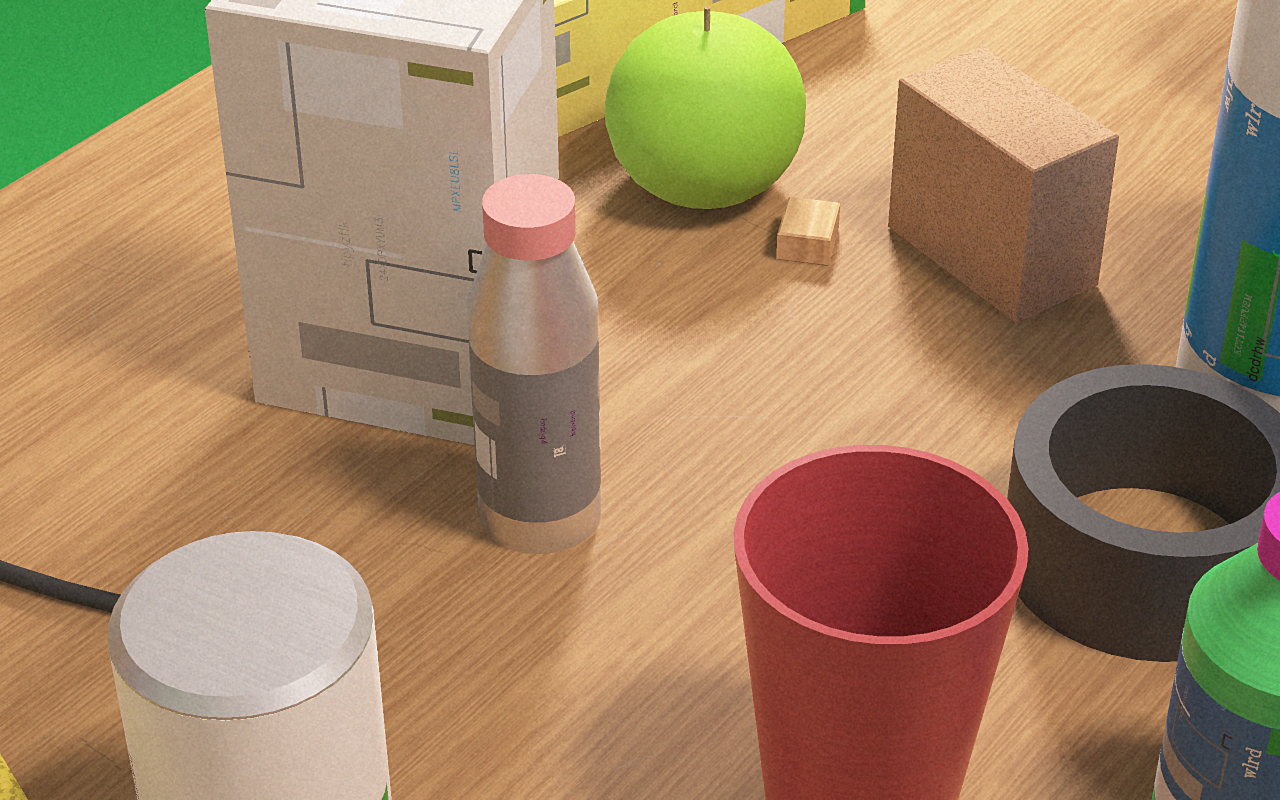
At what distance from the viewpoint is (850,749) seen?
730 mm

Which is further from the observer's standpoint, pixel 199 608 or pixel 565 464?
pixel 565 464

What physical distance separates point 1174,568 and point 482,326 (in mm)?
238

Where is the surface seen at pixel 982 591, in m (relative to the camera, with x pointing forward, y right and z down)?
(0.755, 0.102, 0.057)

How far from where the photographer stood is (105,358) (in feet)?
3.18

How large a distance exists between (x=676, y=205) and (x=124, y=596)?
1.300 ft

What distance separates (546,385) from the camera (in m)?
0.84

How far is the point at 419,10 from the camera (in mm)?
838

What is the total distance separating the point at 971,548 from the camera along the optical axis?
756 mm

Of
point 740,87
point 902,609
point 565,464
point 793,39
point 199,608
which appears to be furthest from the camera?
point 793,39

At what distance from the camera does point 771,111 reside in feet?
3.29

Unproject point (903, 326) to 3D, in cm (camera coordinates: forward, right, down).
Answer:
(98.5, 10.3, -2.9)

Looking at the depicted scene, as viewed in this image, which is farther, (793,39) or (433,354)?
(793,39)

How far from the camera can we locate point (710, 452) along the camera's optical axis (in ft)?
3.04

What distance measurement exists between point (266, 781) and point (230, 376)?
0.959 feet

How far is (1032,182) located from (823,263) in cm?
10.5

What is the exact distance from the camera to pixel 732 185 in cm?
101.2
